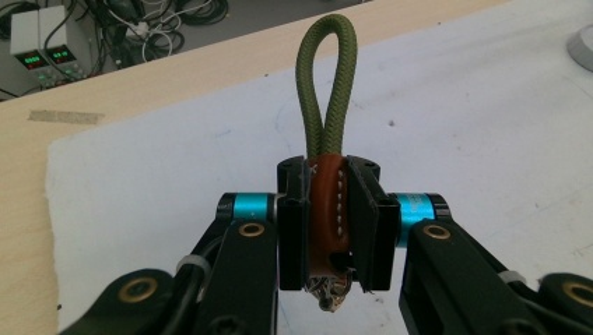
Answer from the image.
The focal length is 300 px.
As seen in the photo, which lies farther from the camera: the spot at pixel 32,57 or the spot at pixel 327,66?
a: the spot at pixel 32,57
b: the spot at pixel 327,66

a: the spot at pixel 32,57

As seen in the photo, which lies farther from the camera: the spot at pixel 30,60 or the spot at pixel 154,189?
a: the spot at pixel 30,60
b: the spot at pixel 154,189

a: the spot at pixel 30,60

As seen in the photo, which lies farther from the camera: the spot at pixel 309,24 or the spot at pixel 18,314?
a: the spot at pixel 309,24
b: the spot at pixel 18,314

a: the spot at pixel 309,24

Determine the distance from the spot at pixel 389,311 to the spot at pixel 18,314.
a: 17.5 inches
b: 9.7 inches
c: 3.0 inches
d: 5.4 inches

b: 9.7 inches

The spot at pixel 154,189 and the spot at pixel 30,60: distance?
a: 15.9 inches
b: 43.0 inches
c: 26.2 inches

b: 43.0 inches

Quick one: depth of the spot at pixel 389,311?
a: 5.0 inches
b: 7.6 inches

b: 7.6 inches

